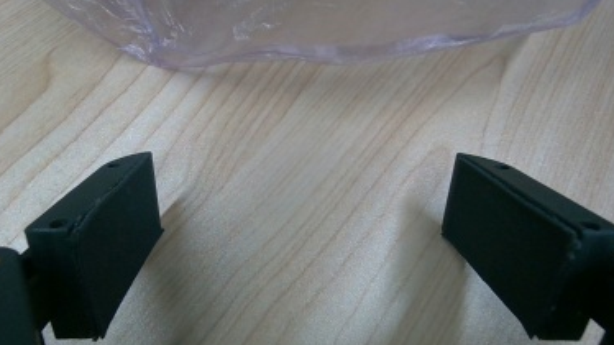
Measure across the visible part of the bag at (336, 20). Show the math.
Actual span ≈ 19.2 cm
Edge pixels: (76, 20), (577, 20)
Apparent span = 577 - 76 = 501 px
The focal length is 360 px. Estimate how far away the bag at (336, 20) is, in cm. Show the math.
Depth = focal length * actual span / apparent span = 360 * 19.2 / 501 = 13.8 cm
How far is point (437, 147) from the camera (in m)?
0.112
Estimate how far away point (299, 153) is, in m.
0.111
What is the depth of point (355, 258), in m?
0.097
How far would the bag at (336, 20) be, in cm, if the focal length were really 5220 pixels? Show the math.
Depth = focal length * actual span / apparent span = 5220 * 19.2 / 501 = 200.0 cm
